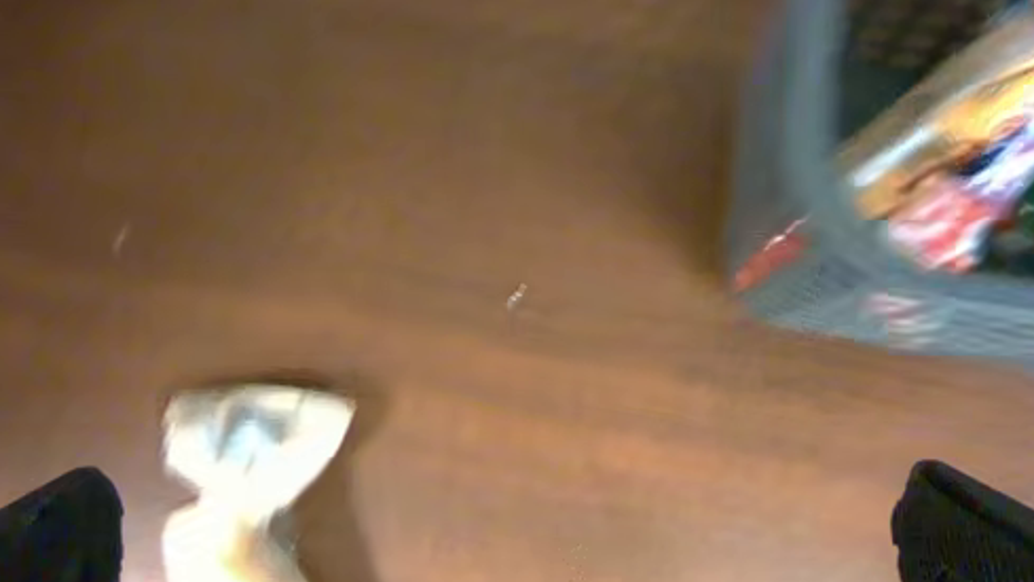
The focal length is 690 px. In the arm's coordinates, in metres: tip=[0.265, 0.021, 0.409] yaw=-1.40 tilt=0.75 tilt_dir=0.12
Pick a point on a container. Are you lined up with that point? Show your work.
Container: pixel (973, 284)
Going straight down, the gripper lands at: (521, 477)
Error right in the image ≈ 0.169 m
Error up in the image ≈ 0.073 m
Image right, in the arm's axes = (cos(yaw), sin(yaw)) = (cos(-1.40), sin(-1.40)) = (0.170, -0.985)
Image up, in the arm's axes = (-sin(yaw), cos(yaw)) = (0.985, 0.170)
Move = error right × image right + error up × image up = 0.169 × (0.170, -0.985) + 0.073 × (0.985, 0.170) = (0.101, -0.154) m
Goal = tip + move = (0.265, 0.021) + (0.101, -0.154) = (0.366, -0.133) m
Length of the move = √(0.101² + (-0.154)²) = 0.184 m
Lined up (within 0.02 m)? 0.184 ≥ 0.02, so no
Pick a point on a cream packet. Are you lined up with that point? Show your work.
Cream packet: pixel (252, 502)
Going straight down, the gripper lands at: (521, 477)
Error right in the image ≈ -0.177 m
Error up in the image ≈ -0.018 m
Image right, in the arm's axes = (cos(yaw), sin(yaw)) = (cos(-1.40), sin(-1.40)) = (0.170, -0.985)
Image up, in the arm's axes = (-sin(yaw), cos(yaw)) = (0.985, 0.170)
Move = error right × image right + error up × image up = -0.177 × (0.170, -0.985) + (-0.018) × (0.985, 0.170) = (-0.048, 0.171) m
Goal = tip + move = (0.265, 0.021) + (-0.048, 0.171) = (0.217, 0.192) m
Length of the move = √((-0.048)² + 0.171²) = 0.178 m
Lined up (within 0.02 m)? 0.178 ≥ 0.02, so no
